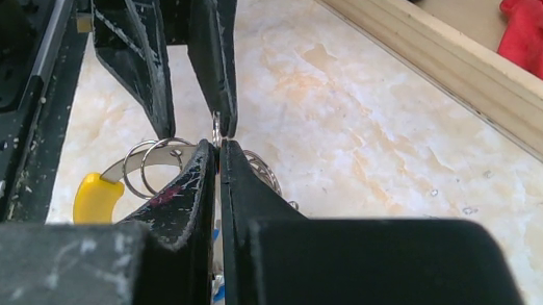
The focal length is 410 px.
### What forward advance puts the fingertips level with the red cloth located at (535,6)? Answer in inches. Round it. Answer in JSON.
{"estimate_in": 9}

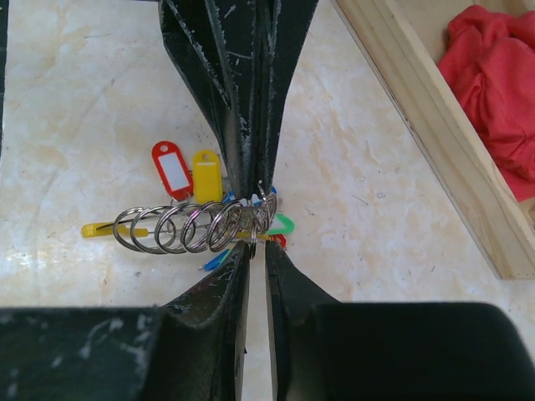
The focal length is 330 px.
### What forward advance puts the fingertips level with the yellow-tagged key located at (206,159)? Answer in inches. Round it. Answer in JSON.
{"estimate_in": 3}

